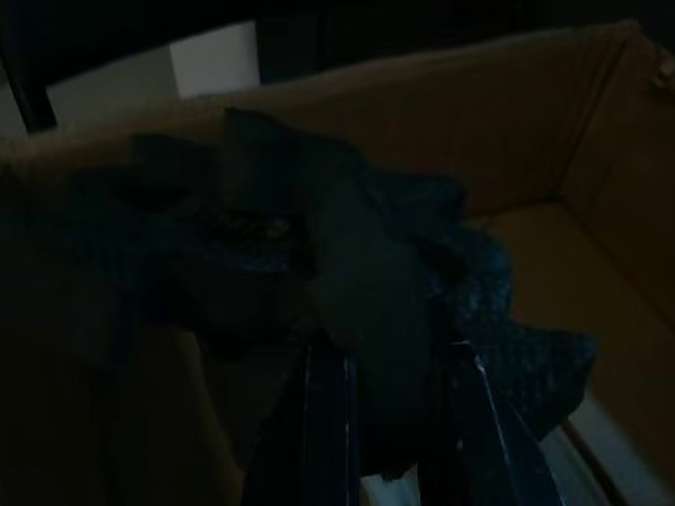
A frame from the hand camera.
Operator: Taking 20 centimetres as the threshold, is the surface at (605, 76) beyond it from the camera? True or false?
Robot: true
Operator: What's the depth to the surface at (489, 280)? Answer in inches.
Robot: 4.4 inches
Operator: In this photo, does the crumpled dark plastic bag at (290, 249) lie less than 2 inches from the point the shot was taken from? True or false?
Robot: false
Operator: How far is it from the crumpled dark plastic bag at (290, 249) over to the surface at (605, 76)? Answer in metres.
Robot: 0.413 metres
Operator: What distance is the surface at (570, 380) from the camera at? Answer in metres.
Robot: 0.100 metres
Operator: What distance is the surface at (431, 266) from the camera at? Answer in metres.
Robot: 0.114 metres
